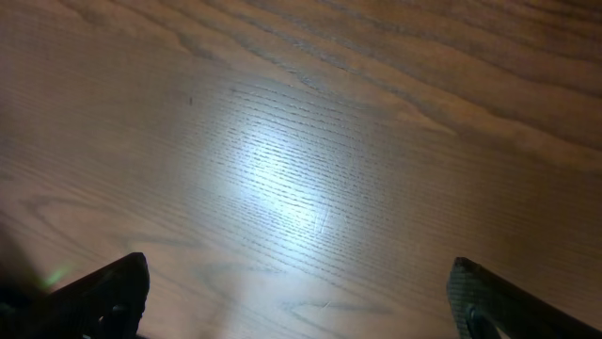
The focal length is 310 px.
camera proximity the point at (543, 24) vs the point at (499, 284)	the point at (499, 284)
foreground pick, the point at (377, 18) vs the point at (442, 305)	the point at (377, 18)
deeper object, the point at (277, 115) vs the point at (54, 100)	the point at (54, 100)
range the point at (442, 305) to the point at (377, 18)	24.8 centimeters
